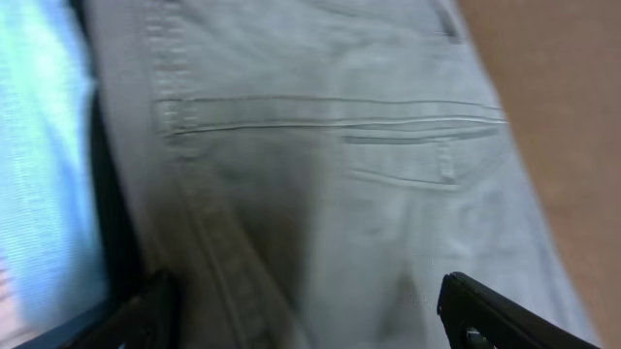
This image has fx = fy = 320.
Along the camera's viewing axis, the pale grey garment seen at column 246, row 139 is 11 centimetres out.
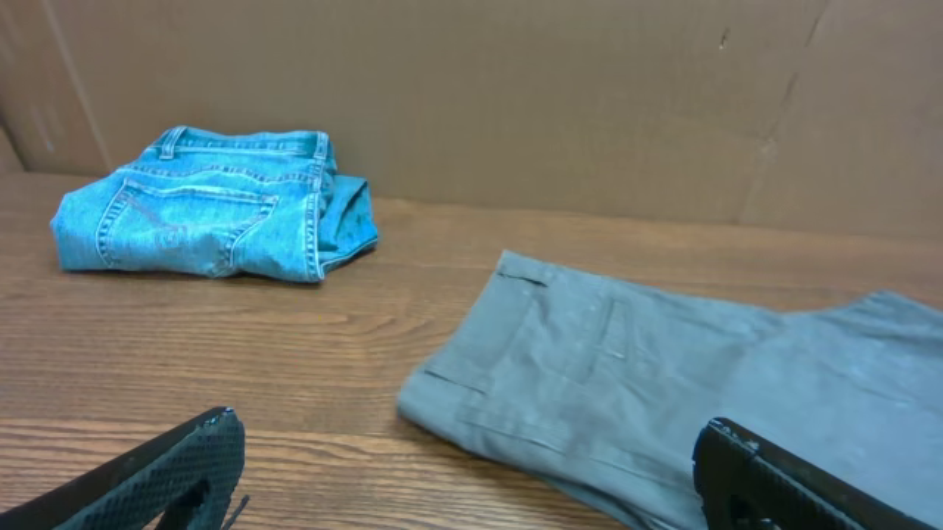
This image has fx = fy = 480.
Along the camera's viewing axis, the grey garment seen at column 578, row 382 is 33 centimetres out.
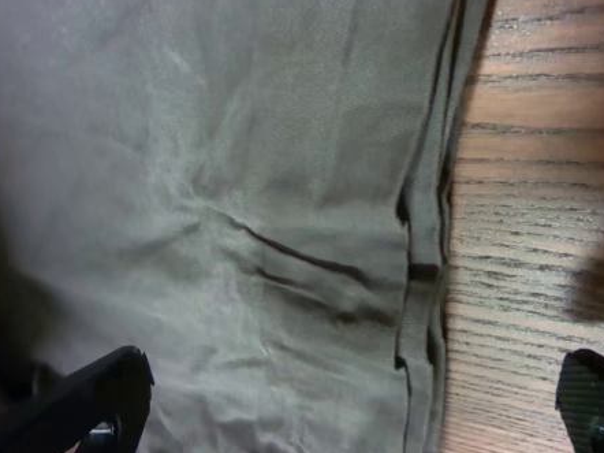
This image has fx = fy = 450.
Along the camera's viewing axis, the grey garment seen at column 204, row 107 is 12 centimetres out.
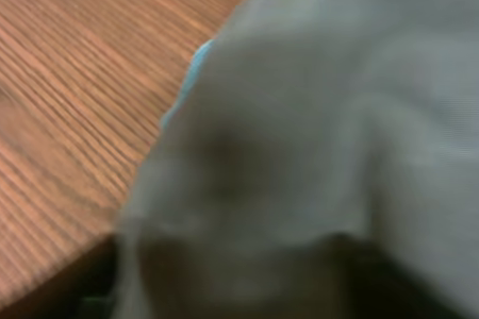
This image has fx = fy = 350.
Along the camera's viewing axis, the pale grey garment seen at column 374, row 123 is 17 centimetres out.
